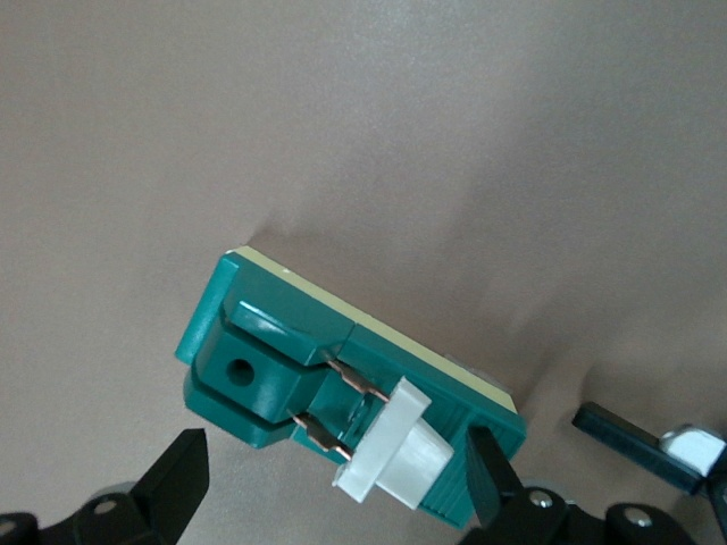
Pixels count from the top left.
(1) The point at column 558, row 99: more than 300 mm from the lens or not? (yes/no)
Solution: no
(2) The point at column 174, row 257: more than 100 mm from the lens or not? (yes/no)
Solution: yes
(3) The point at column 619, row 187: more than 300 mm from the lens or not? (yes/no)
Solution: no
